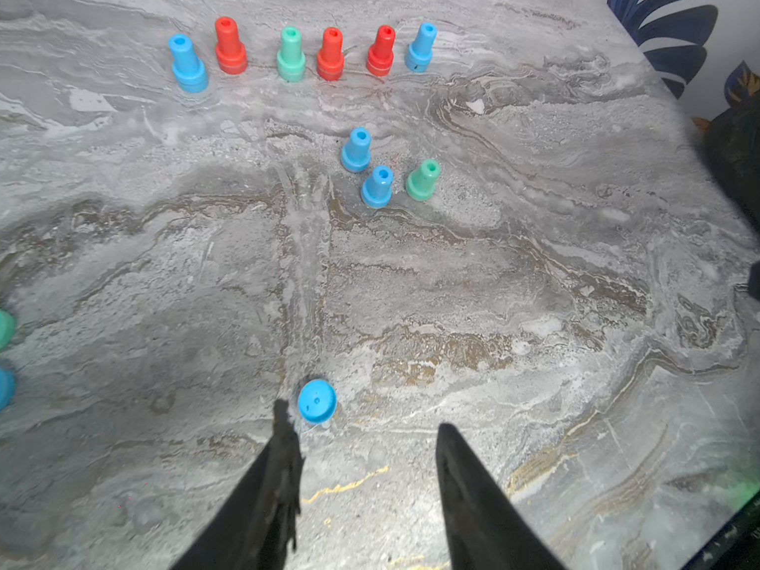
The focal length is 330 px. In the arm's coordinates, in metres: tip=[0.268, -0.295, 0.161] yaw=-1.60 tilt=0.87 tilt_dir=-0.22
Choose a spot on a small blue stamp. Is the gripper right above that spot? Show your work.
Small blue stamp: at (316, 400)
Going straight down, the gripper lands at: (321, 416)
Offset right in the image ≈ -0.004 m
Offset up in the image ≈ 0.010 m
Image right, in the arm's axes = (cos(yaw), sin(yaw)) = (cos(-1.60), sin(-1.60)) = (-0.029, -1.000)
Image up, in the arm's axes = (-sin(yaw), cos(yaw)) = (1.000, -0.029)
Move = offset right × image right + offset up × image up = -0.004 × (-0.029, -1.000) + 0.010 × (1.000, -0.029) = (0.010, 0.004) m
New position = tip + move = (0.268, -0.295) + (0.010, 0.004) = (0.278, -0.291) m
Distance to move = √(0.010² + 0.004²) = 0.011 m
Lined up (within 0.02 m)? 0.011 < 0.02, so yes
